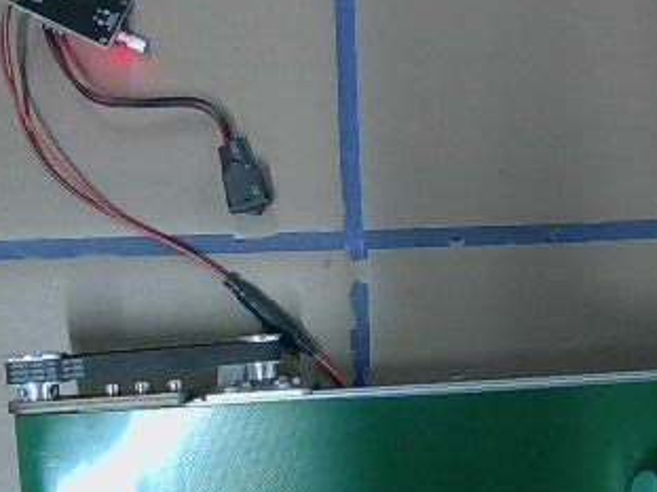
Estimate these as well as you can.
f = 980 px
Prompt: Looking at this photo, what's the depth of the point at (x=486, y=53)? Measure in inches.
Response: 20.3

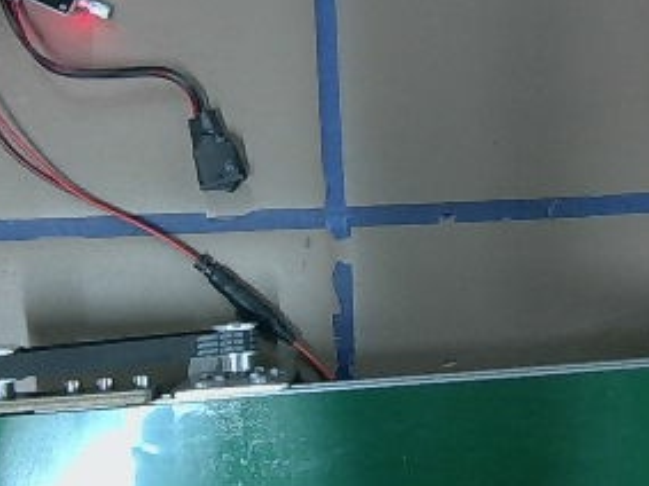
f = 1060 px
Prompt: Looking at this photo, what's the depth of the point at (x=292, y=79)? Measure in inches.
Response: 20.2

